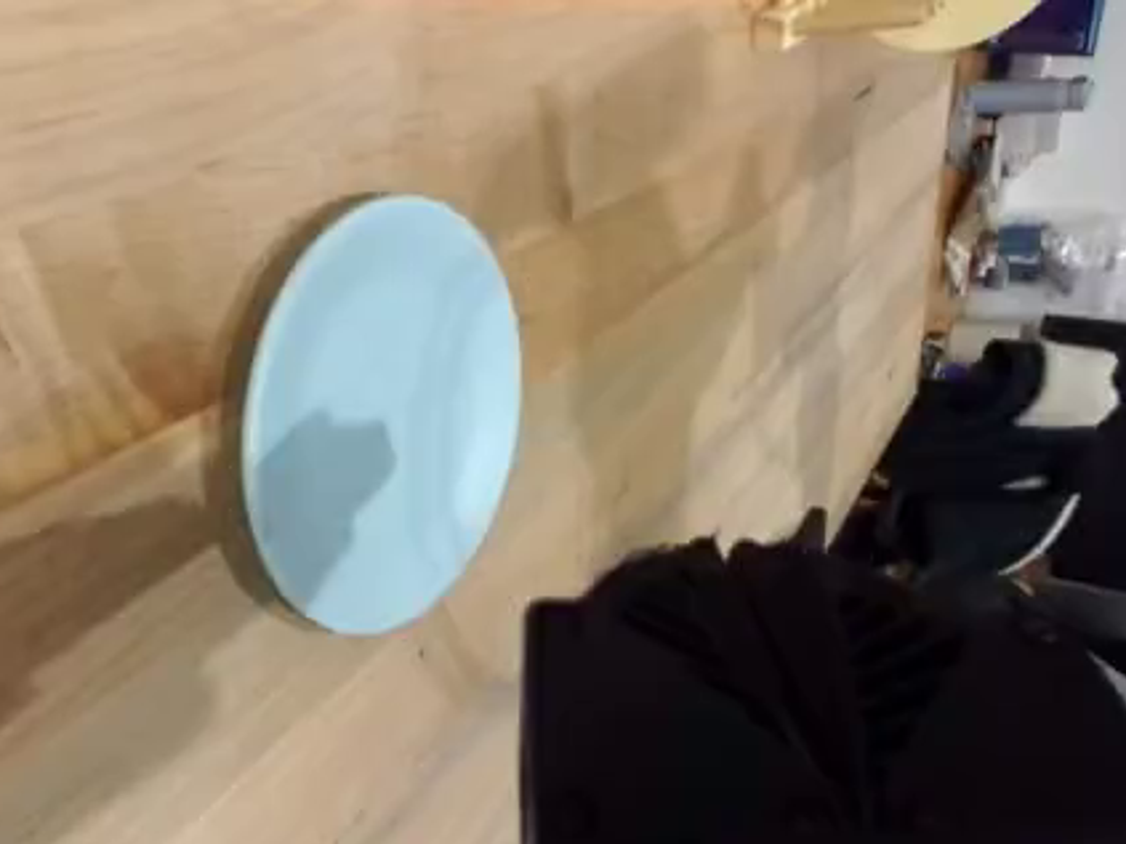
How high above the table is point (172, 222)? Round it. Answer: 0 centimeters
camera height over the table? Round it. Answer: 16 centimeters
